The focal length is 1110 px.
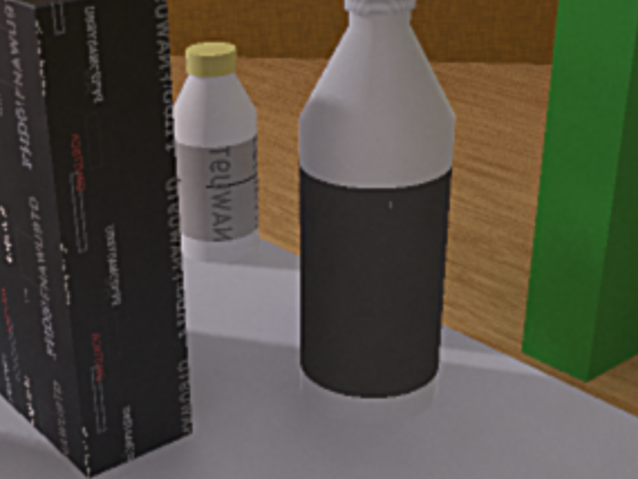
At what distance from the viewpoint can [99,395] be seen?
483 mm

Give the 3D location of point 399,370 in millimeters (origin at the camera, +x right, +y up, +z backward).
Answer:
(38, -62, -530)

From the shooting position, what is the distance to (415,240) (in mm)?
504

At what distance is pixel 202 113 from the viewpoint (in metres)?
0.667

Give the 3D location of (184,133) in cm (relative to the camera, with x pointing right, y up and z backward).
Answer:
(-8.1, 6.5, -67.3)

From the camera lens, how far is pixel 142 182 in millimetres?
462

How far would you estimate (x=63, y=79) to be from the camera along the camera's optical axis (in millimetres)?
423

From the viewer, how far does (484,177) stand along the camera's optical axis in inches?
102.99

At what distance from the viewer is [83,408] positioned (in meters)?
0.480

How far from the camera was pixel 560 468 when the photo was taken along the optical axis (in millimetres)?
511

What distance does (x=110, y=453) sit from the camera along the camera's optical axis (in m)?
0.499
